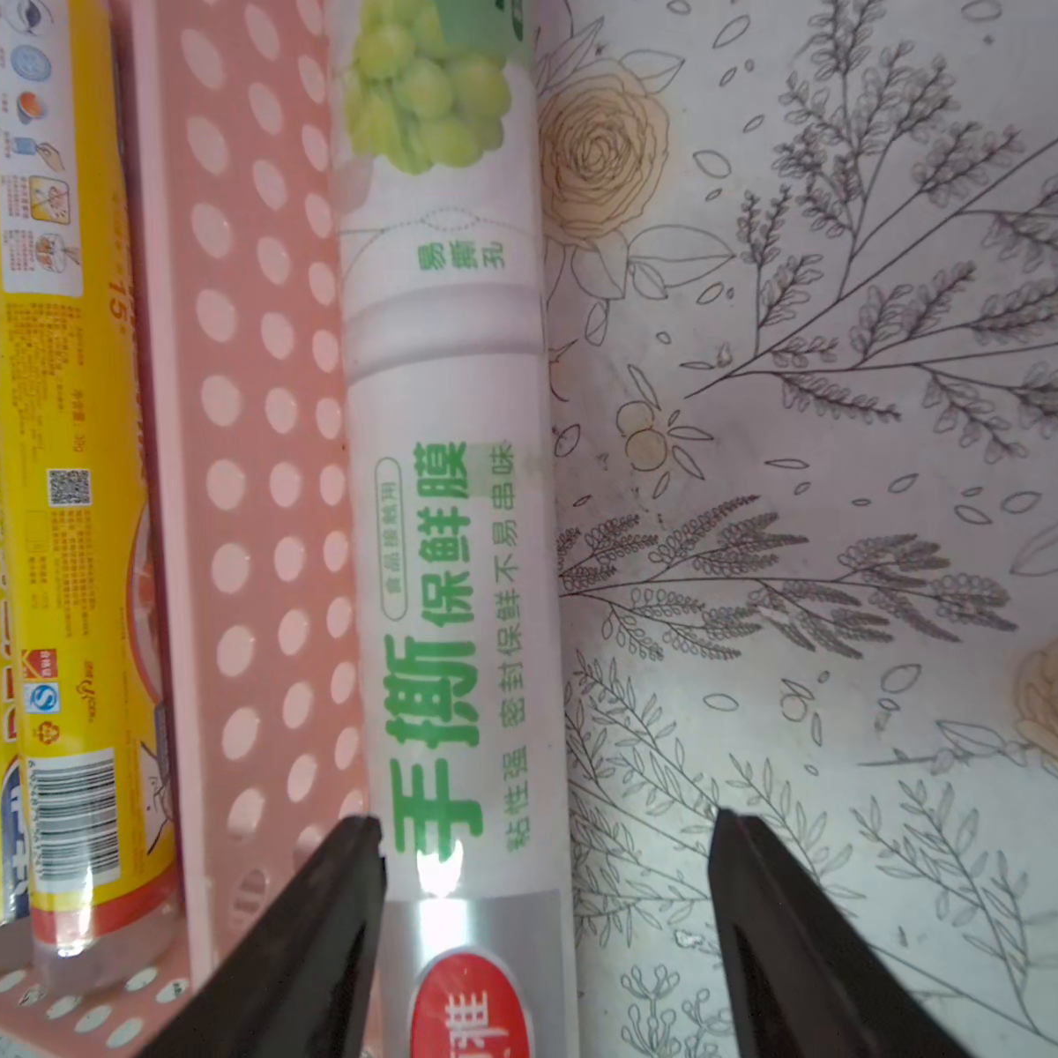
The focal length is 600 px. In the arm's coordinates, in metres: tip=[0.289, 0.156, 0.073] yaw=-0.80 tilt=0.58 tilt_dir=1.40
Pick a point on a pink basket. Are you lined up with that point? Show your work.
Pink basket: at (226, 63)
Where the gripper would land: (634, 726)
Error right in the image ~ -0.068 m
Error up in the image ~ 0.134 m
Image right, in the arm's axes = (cos(yaw), sin(yaw)) = (cos(-0.80), sin(-0.80)) = (0.697, -0.717)
Image up, in the arm's axes = (-sin(yaw), cos(yaw)) = (0.717, 0.697)
Move = error right * image right + error up * image up = -0.068 * (0.697, -0.717) + 0.134 * (0.717, 0.697) = (0.049, 0.142) m
New position = tip + move = (0.289, 0.156) + (0.049, 0.142) = (0.338, 0.298) m
Distance to move = sqrt(0.049**2 + 0.142**2) = 0.150 m
Lined up (within 0.02 m)? 0.150 >= 0.02, so no
